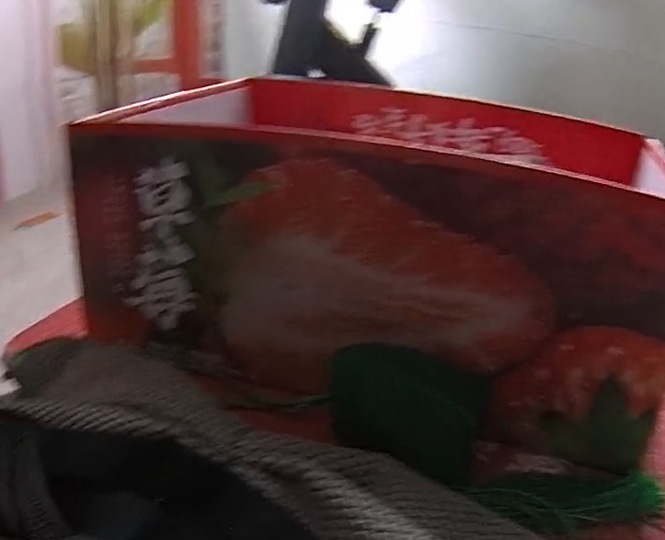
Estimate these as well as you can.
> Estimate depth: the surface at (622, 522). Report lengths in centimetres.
25.7
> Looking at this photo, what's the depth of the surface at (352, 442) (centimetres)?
27.6
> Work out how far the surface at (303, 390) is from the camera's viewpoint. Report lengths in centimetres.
33.0
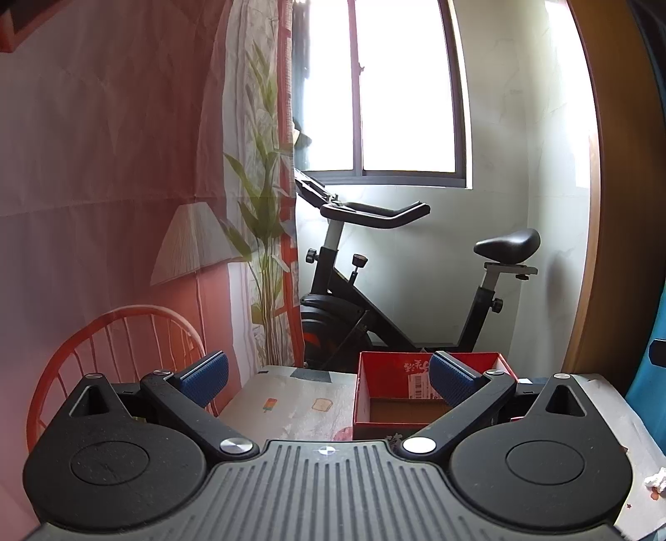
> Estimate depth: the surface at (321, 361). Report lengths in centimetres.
118.6
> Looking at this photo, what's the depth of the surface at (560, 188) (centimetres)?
78.4
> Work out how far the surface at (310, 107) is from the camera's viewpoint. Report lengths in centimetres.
141.0
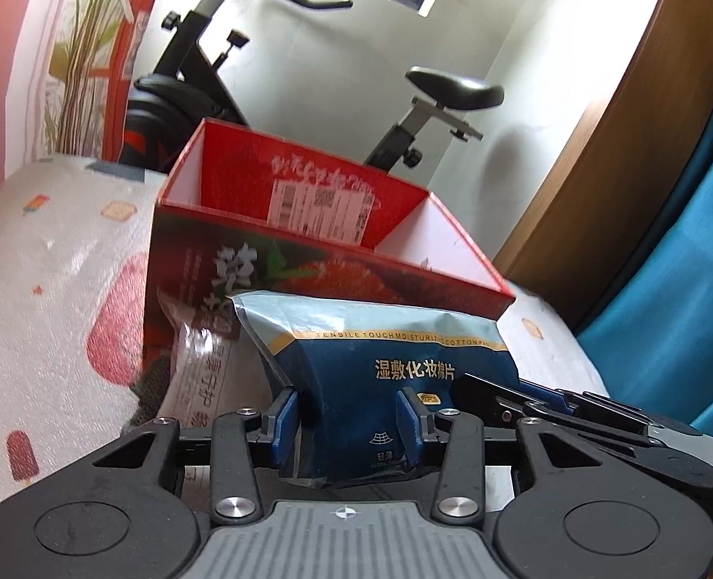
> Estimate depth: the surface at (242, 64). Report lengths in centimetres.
94.8
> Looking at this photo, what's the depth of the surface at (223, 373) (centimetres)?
19.2
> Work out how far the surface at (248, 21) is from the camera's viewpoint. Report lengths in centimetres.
86.9
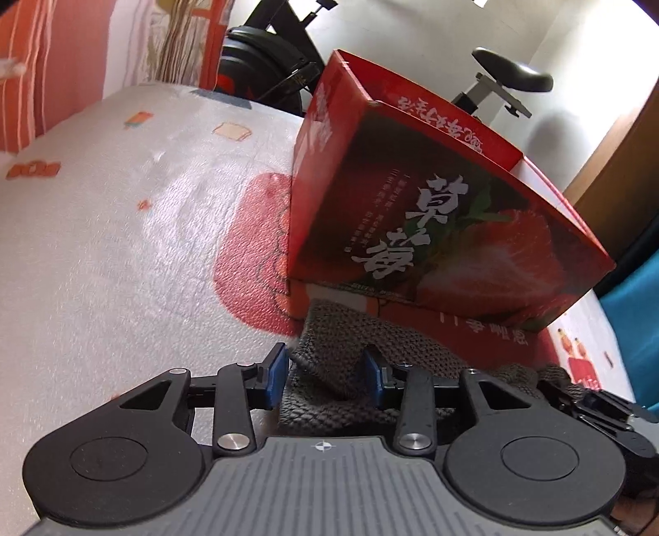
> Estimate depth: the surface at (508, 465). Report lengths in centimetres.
4.4
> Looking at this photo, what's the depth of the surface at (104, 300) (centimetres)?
14.1
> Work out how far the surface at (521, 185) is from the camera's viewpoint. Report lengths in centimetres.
14.9
